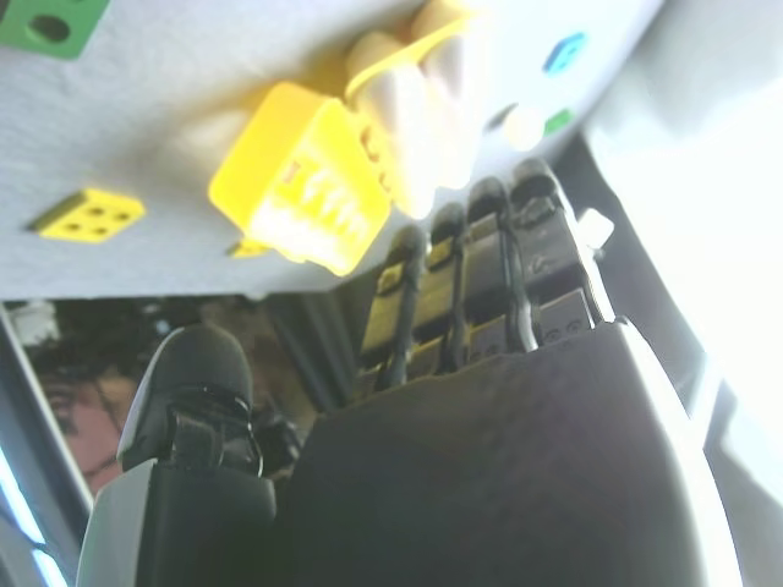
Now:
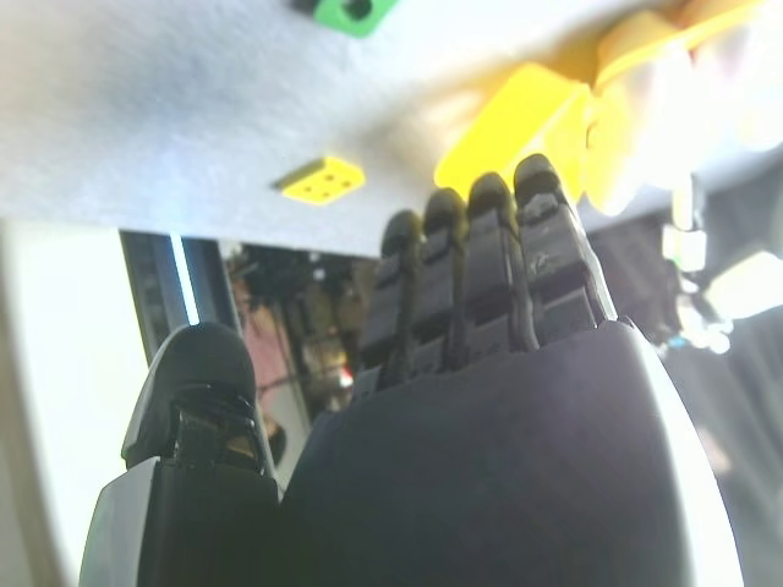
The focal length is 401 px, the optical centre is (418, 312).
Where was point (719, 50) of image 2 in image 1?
[441, 61]
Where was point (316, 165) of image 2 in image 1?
[75, 200]
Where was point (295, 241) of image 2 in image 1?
[85, 289]
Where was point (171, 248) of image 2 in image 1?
out of view
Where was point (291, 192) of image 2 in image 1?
[54, 233]
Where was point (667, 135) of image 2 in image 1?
[421, 138]
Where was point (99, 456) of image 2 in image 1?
out of view
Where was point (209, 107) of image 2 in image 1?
out of view
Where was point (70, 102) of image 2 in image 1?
out of view
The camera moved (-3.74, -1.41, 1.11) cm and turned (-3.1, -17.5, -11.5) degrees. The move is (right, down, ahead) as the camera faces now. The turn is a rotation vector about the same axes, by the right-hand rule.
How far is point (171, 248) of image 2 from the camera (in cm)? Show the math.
Same point in image 1: out of view, so can't triangulate
Depth by eye ≈ 44.2 cm
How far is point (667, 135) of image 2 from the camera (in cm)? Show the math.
Same point in image 1: (421, 138)
Lens distortion: small
Without the rotation = (421, 138) rotated by (3.1, 17.5, 11.5) degrees = (590, 116)
Shift in x = 590 − 667 = -77 px
Pixels from centre = 590 − 418 = 172 px
Depth = (focal length × move right − pixels from centre × move ahead) / shift = (401 × (-3.74) − 172 × 1.11) / (-77) = (-1499.74 − 190.92) / (-77) = -1690.66 / (-77) = 22.0 cm
